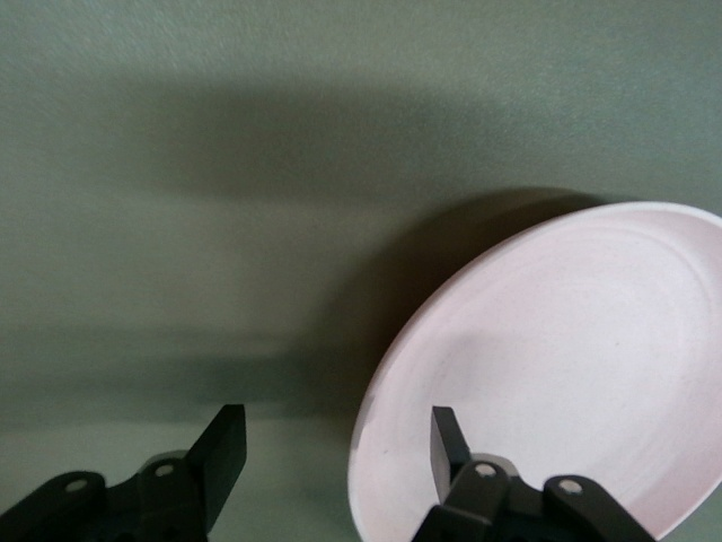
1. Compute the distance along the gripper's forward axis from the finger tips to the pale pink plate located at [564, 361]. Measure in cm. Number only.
3.9
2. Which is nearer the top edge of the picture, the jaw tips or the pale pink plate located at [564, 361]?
the pale pink plate located at [564, 361]
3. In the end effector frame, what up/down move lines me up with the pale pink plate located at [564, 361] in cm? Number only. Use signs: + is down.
-1.9
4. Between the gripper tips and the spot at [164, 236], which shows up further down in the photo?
the gripper tips
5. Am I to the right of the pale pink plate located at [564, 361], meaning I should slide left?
no
